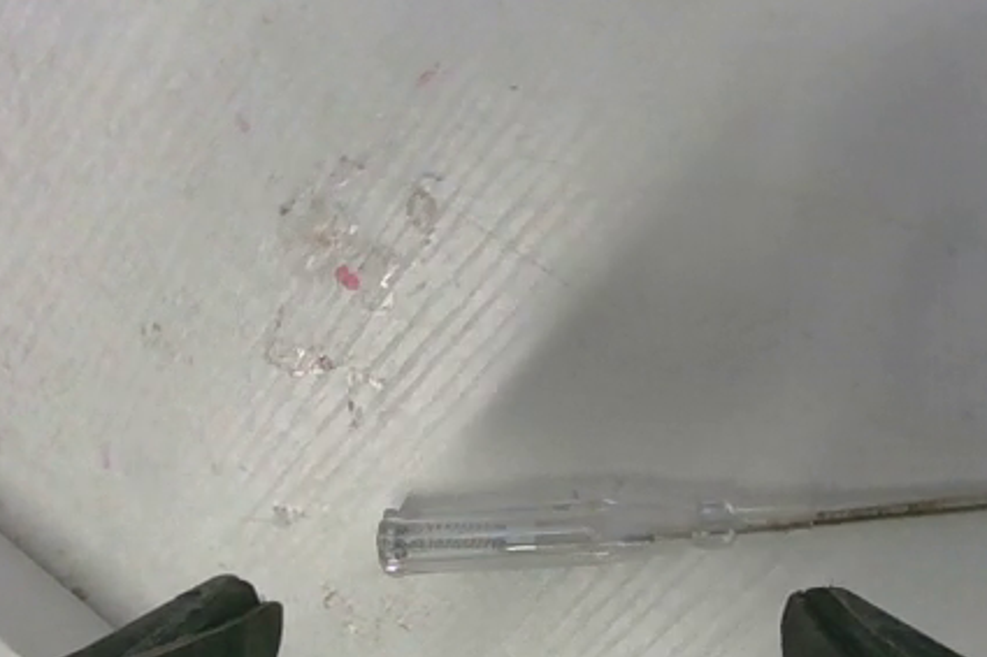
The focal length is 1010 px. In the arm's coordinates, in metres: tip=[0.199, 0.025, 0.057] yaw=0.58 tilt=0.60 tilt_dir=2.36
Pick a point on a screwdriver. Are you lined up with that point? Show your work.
Screwdriver: at (447, 535)
Going straight down, the gripper lands at: (568, 485)
Gap right in the picture ≈ -0.025 m
Gap up in the picture ≈ -0.012 m
Picture right, in the arm's axes = (cos(yaw), sin(yaw)) = (cos(0.58), sin(0.58)) = (0.836, 0.548)
Picture up, in the arm's axes = (-sin(yaw), cos(yaw)) = (-0.548, 0.836)
Move = gap right × picture right + gap up × picture up = -0.025 × (0.836, 0.548) + (-0.012) × (-0.548, 0.836) = (-0.014, -0.024) m
New position = tip + move = (0.199, 0.025) + (-0.014, -0.024) = (0.185, 0.001) m
Distance to move = √((-0.014)² + (-0.024)²) = 0.028 m
Lined up (within 0.02 m)? 0.028 ≥ 0.02, so no
